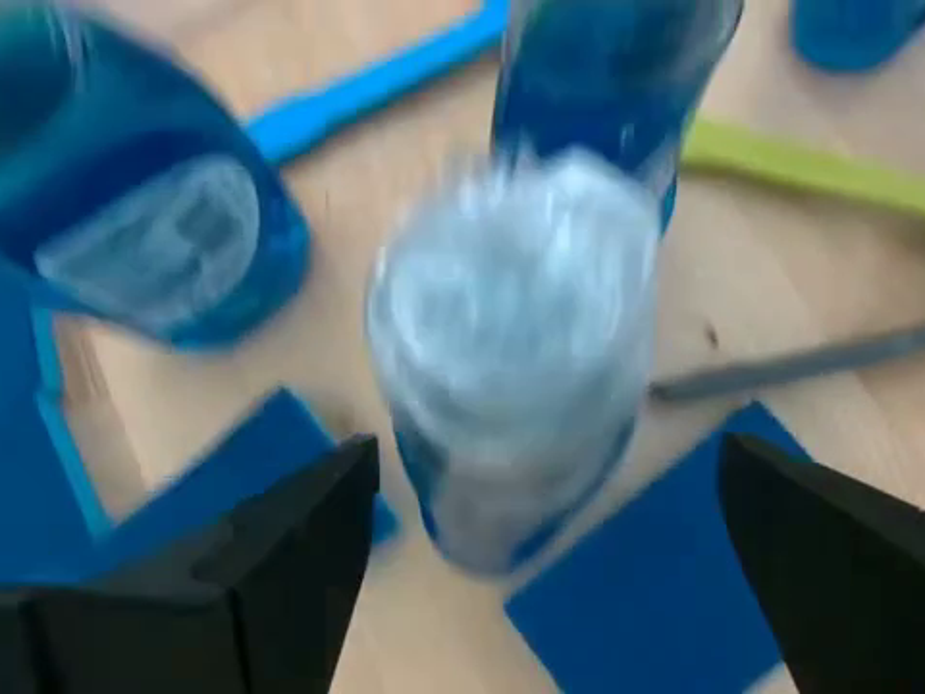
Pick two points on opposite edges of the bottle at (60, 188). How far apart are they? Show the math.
Physical span ~ 6.3 cm
Edge pixels: (14, 281), (136, 40)
Span in the image = sqrt((136 - 14)**2 + (281 - 40)**2) = 270 px
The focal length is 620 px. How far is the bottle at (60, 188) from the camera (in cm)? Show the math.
Depth = focal length * physical span / span in the image = 620 * 6.3 / 270 = 14.5 cm
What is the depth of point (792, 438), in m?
0.210
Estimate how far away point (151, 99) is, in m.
0.144
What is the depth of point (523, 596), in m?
0.207
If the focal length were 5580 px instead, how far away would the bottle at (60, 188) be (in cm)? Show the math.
Depth = focal length * physical span / span in the image = 5580 * 6.3 / 270 = 130.2 cm
